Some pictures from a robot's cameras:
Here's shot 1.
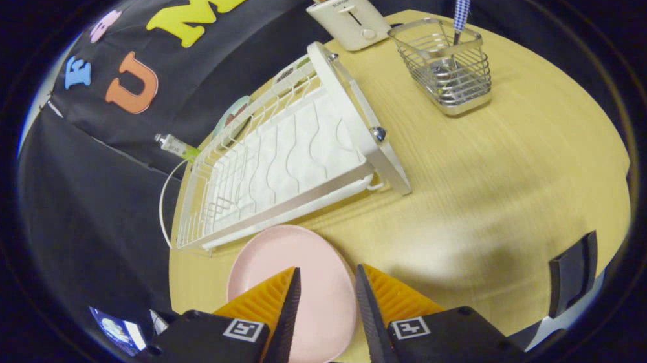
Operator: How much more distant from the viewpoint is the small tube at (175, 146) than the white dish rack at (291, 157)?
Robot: Around 21.8 cm deeper.
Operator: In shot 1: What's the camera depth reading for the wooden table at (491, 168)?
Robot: I'd estimate 15.2 cm.
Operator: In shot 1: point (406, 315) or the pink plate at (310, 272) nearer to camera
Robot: I'd say point (406, 315).
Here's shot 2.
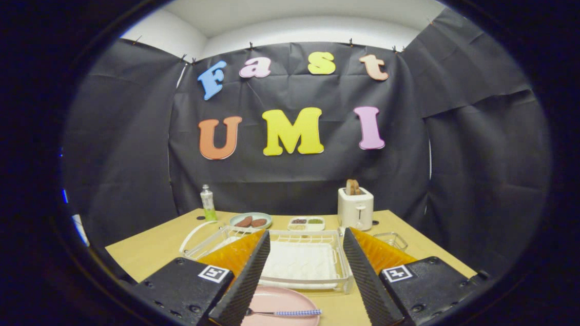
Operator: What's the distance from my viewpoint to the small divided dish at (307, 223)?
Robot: Maybe 69.0 cm.
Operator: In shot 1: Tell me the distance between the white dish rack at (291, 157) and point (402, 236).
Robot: About 21.2 cm apart.
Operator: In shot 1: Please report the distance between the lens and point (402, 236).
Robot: About 18.5 cm from the camera.
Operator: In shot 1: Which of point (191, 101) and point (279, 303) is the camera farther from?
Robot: Point (191, 101) is more distant.
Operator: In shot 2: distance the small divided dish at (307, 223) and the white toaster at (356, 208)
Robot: Approximately 24.6 cm.
